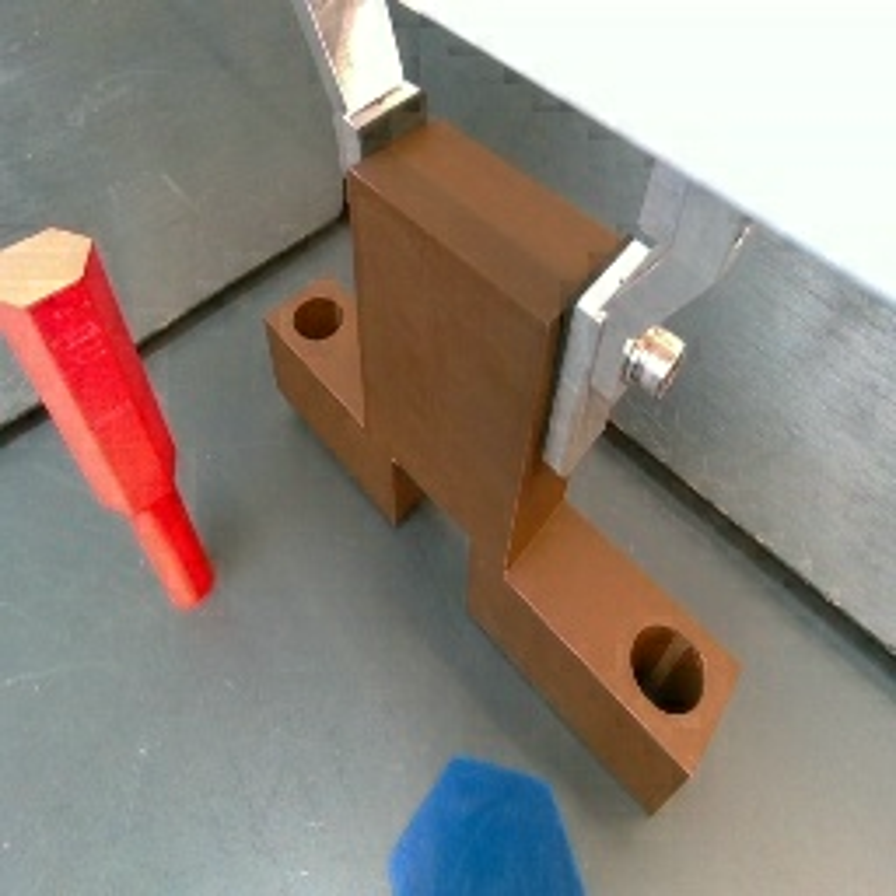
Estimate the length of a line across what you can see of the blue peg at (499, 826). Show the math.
True size ≈ 1.8 cm
Opposite edges: (407, 826), (565, 826)
Size in the image = 565 - 407 = 158 px
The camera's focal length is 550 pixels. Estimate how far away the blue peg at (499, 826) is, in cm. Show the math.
Distance = focal length × true size / size in the image = 550 × 1.8 / 158 = 6.3 cm
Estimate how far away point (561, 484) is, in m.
0.18
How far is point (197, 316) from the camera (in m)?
0.27
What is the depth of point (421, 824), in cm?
6.3
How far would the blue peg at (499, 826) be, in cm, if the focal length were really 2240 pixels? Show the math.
Distance = focal length × true size / size in the image = 2240 × 1.8 / 158 = 25.5 cm
